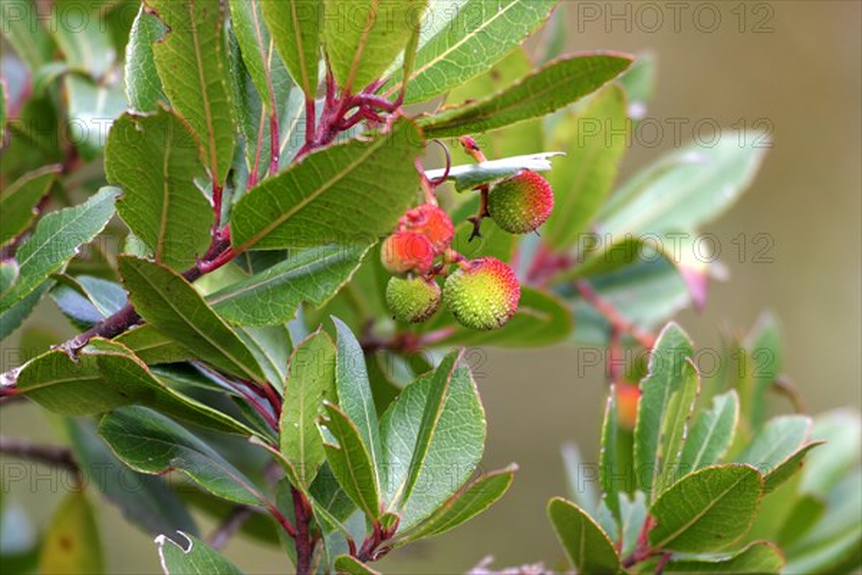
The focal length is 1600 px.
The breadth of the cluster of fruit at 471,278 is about 4 cm.
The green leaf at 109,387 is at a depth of 37 cm.
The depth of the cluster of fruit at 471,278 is 35 cm.
